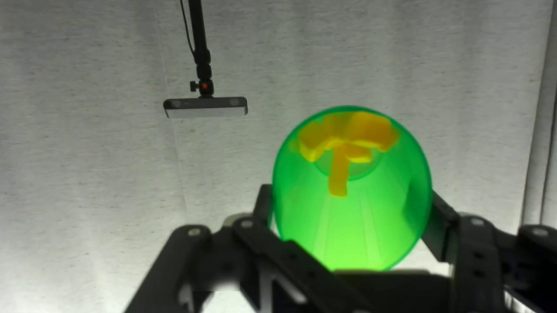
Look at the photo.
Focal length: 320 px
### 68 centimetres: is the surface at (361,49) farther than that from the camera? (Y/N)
Y

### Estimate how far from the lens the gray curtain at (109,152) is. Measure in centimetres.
92.2 centimetres

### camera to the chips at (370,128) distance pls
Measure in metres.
0.156 metres

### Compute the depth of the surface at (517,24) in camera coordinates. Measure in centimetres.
94.9 centimetres

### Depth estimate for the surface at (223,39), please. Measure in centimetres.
92.2 centimetres

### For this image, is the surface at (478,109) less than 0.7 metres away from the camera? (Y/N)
N

